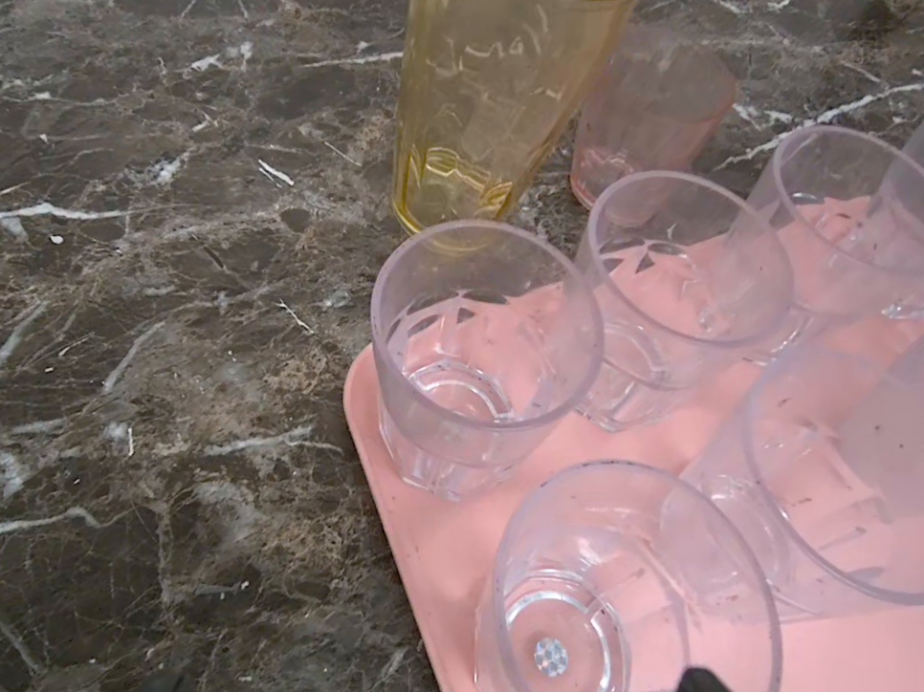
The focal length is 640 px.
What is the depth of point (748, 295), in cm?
27.5
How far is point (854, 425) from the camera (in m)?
0.251
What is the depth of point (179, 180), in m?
0.362
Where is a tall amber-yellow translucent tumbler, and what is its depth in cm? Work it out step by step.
Pixel: (475, 121)
Edges: (406, 33), (603, 60)
Apparent span = sqrt((603 - 406)**2 + (60 - 33)**2) = 199 px
Physical span ~ 7.7 cm
Depth = focal length * physical span / apparent span = 640 * 7.7 / 199 = 24.8 cm
